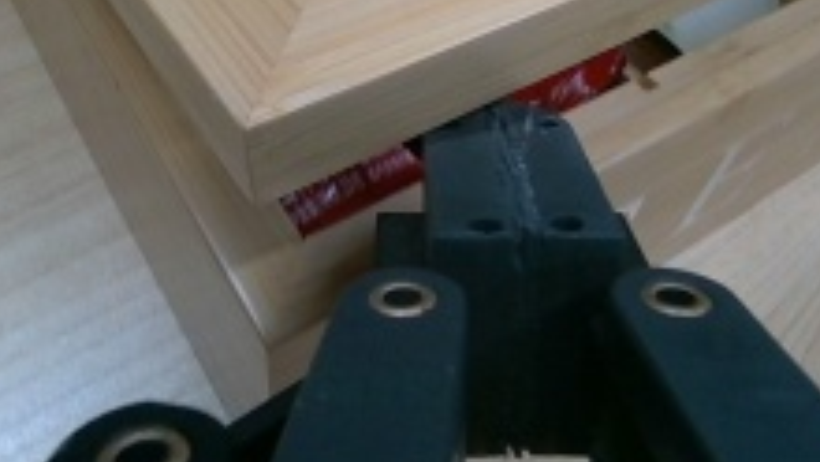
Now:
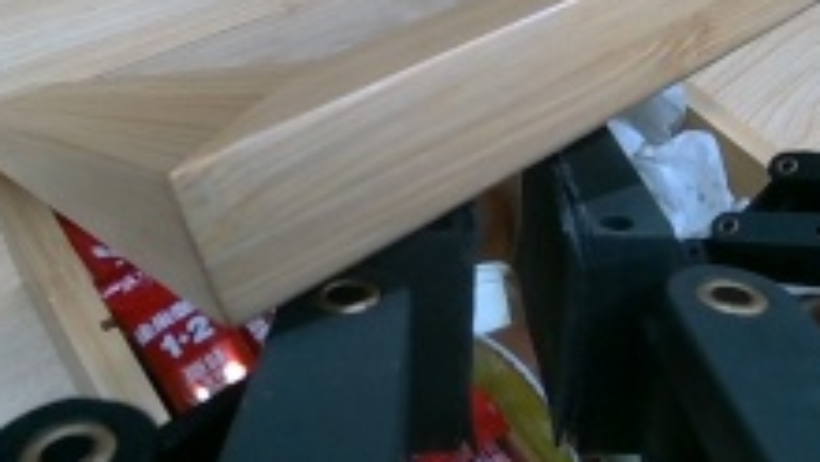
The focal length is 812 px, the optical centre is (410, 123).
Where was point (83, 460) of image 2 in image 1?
on the gripper
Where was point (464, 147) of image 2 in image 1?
moved
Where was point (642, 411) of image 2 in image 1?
on the gripper
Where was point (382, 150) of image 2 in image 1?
moved
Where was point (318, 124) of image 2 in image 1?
moved
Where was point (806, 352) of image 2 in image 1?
on the gripper
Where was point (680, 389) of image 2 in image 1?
on the gripper
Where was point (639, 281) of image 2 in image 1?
on the gripper
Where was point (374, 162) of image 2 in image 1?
moved
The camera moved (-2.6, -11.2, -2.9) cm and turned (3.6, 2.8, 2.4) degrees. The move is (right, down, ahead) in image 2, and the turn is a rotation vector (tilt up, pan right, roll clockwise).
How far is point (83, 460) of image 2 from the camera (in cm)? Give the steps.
Same point in image 1: it moves with the camera, so can't triangulate
Depth by eye ≈ 5.8 cm
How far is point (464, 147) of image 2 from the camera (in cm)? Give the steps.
Same point in image 1: it moved, so can't triangulate
Depth by eye ≈ 7.5 cm
